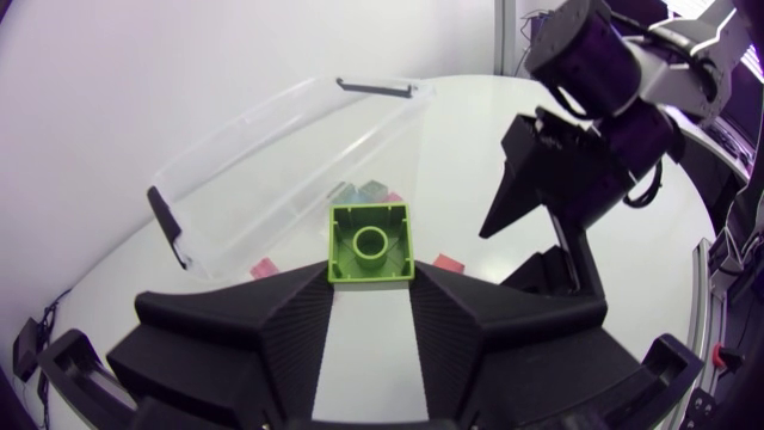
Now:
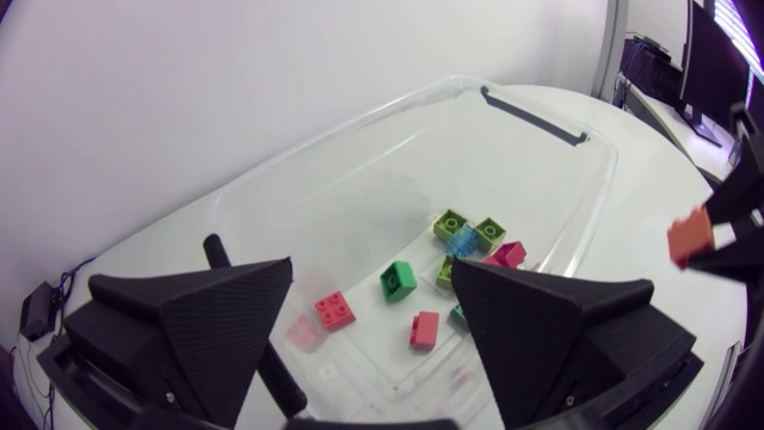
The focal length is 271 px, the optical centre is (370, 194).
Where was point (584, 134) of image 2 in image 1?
[410, 85]
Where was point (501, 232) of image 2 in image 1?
[383, 187]
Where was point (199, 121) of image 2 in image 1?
[149, 151]
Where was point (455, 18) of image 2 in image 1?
[346, 34]
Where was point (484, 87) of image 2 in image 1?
[338, 79]
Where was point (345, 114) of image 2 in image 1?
[263, 131]
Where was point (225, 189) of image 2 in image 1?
[163, 170]
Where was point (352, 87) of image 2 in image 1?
[265, 108]
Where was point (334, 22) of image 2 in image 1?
[243, 57]
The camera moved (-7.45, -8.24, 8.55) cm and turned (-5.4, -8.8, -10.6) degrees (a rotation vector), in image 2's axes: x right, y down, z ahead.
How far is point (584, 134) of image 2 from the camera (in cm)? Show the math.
Match in image 1: (410, 85)
Lens distortion: too large to triangulate
Depth by eye ≈ 18.2 cm
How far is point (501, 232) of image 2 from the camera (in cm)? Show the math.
Match in image 1: (383, 187)
Lens distortion: too large to triangulate
Depth by eye ≈ 30.0 cm
